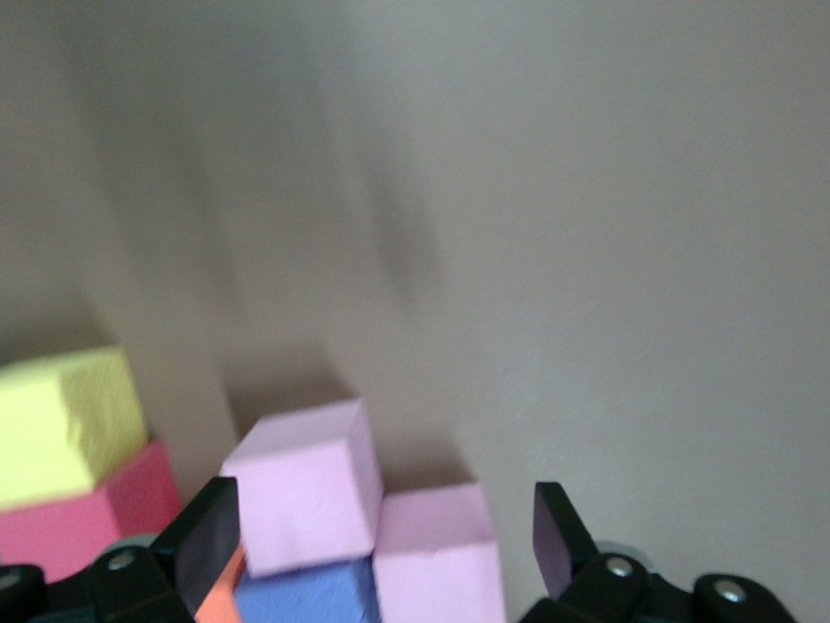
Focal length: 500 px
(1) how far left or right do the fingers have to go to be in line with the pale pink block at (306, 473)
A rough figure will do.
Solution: 4 centimeters left
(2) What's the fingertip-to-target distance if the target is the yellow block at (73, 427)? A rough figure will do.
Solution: approx. 17 centimeters
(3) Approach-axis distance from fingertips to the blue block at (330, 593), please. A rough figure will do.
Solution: approx. 7 centimeters
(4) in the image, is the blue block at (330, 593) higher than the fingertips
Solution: no
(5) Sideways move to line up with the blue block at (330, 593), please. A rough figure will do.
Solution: 3 centimeters left
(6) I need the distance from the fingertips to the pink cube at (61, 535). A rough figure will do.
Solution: approx. 19 centimeters
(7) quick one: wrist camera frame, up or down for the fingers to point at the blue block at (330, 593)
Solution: down
